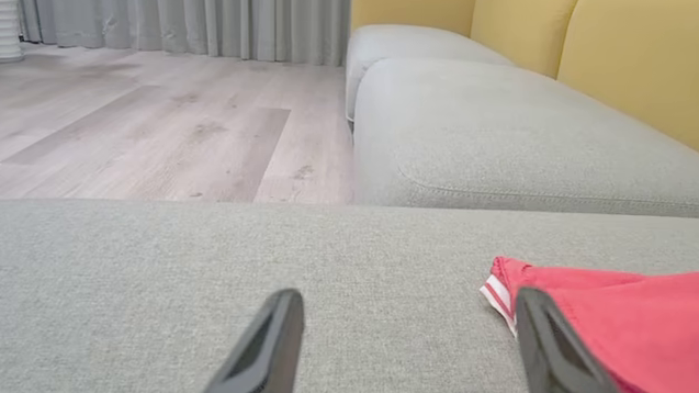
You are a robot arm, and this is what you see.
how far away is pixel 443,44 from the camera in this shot 2.01 metres.
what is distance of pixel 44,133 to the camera 1.90 metres.
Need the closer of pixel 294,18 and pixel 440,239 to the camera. Pixel 440,239.
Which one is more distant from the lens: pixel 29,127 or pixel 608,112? Pixel 29,127.
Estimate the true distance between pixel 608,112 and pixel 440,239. 0.81 metres.
